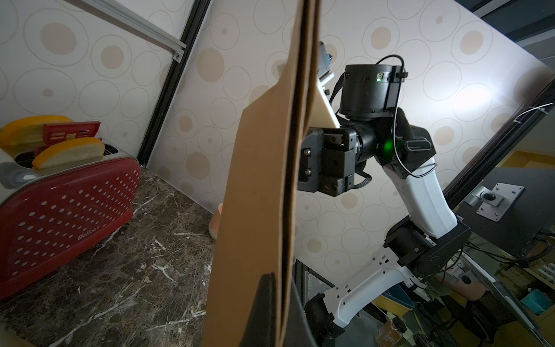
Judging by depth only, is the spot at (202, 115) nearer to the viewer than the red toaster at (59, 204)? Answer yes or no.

no

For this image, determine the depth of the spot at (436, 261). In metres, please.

0.386 m

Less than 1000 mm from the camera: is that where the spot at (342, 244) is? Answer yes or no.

yes

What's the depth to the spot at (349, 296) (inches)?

17.4 in

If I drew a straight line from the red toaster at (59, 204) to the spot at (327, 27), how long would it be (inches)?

30.0 in

